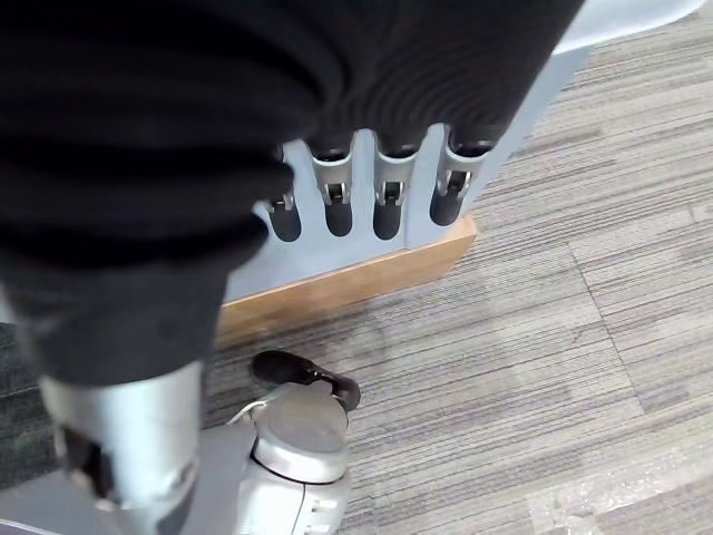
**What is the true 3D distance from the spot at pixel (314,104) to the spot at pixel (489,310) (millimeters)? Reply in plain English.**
The Euclidean distance from the spot at pixel (314,104) to the spot at pixel (489,310) measures 631 millimeters.

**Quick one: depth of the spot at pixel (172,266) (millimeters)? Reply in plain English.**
Relative to the camera, the spot at pixel (172,266) sits at a depth of 61 millimeters.

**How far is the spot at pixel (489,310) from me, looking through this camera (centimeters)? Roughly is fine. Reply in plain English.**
Seen from the camera, the spot at pixel (489,310) lies at a depth of 63 centimeters.

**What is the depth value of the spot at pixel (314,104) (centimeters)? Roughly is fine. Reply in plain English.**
The spot at pixel (314,104) appears at a camera distance of 6 centimeters.

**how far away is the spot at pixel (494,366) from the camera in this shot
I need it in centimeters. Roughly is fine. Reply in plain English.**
The distance from the camera to the spot at pixel (494,366) is 61 centimeters.

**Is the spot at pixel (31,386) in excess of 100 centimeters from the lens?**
no

